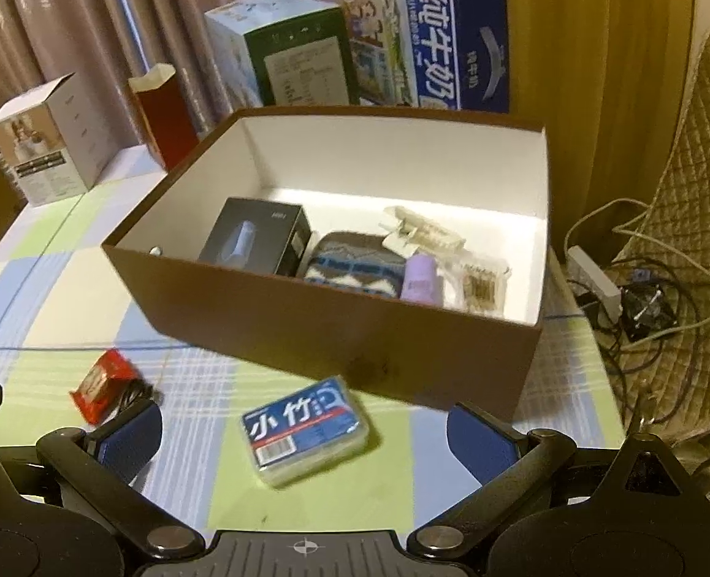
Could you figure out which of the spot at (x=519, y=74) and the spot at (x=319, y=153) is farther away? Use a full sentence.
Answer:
Between the spot at (x=519, y=74) and the spot at (x=319, y=153), the object deeper in the scene is the spot at (x=519, y=74).
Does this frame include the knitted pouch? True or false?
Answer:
True.
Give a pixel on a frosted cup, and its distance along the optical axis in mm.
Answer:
I don't see the frosted cup anywhere in the frame.
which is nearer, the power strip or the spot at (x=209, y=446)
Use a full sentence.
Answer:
In this photo, of the power strip and the spot at (x=209, y=446), the one closer to the camera is the spot at (x=209, y=446).
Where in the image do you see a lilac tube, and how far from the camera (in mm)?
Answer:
(x=421, y=278), 392 mm
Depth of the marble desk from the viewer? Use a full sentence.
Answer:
This photo doesn't show any marble desk.
